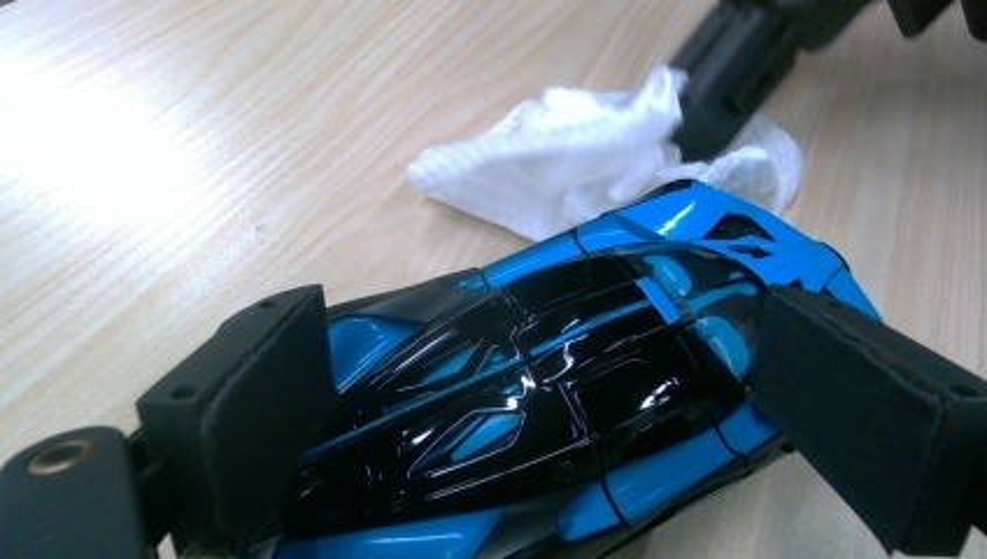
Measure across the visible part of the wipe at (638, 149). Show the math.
True size ≈ 12.1 cm
Opposite edges: (411, 176), (783, 132)
Apparent size = √((783 − 411)² + (176 − 132)²) = 375 px
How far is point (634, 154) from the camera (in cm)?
13.9
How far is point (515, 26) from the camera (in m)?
0.225
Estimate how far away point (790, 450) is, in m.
0.101
